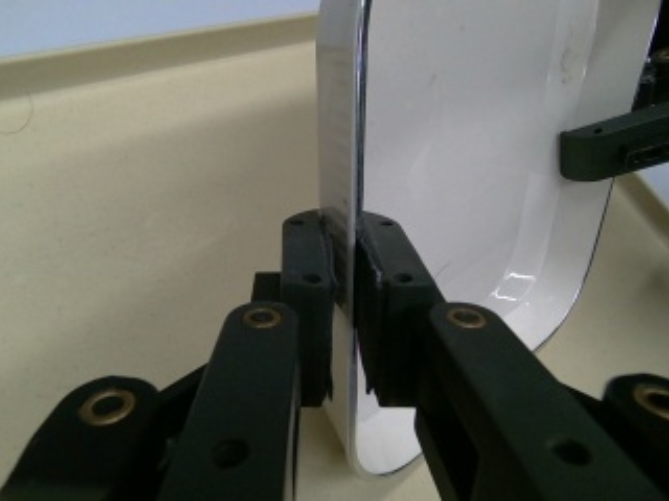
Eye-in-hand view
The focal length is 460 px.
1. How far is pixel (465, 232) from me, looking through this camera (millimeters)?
168 mm
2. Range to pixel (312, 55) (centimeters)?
22.8 cm
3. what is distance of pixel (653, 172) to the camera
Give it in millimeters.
330 mm
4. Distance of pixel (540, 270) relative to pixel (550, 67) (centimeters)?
8.0 cm
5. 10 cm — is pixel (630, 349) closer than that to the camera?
No
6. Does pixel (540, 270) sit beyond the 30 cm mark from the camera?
No
